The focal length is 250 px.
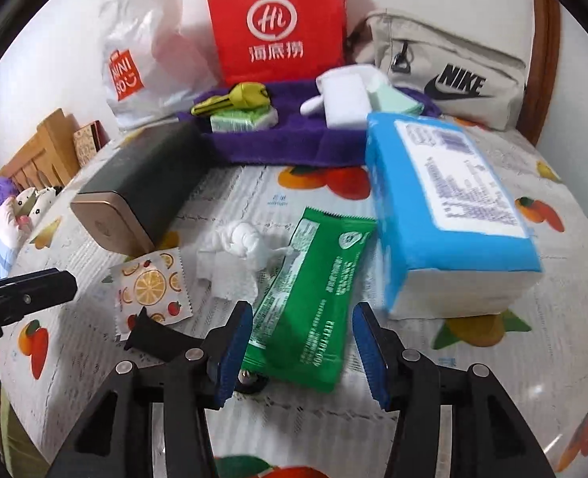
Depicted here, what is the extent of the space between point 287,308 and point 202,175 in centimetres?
17.0

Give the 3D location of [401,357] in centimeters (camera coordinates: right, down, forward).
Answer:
(3.7, 4.1, 7.2)

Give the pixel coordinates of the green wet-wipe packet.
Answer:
(313, 292)

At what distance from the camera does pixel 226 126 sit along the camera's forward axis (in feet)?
0.900

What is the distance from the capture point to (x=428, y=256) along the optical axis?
88mm

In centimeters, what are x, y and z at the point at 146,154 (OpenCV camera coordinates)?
(-11.8, -6.8, 16.2)

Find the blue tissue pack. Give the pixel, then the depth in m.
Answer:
(452,221), 0.097 m

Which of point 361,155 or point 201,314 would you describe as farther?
point 361,155

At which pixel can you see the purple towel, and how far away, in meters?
(293,141), 0.211 meters

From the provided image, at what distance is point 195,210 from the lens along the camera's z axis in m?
0.206

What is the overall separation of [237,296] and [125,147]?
0.183 m

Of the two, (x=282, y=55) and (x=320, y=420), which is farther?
(x=282, y=55)

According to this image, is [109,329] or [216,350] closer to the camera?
[216,350]

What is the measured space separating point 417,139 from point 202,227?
0.177 meters

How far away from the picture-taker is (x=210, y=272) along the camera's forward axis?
152 mm

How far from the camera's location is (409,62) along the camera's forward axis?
0.957 ft

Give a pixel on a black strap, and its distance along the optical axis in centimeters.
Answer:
(158, 336), 12.5 centimeters

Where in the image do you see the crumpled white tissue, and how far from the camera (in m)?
(238, 248), 0.140 m

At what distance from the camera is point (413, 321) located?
0.124m

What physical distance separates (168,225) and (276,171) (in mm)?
111

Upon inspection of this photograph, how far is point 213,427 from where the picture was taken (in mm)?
95

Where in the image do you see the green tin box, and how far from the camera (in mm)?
[137, 184], 149 mm

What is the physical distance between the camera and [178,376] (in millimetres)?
62
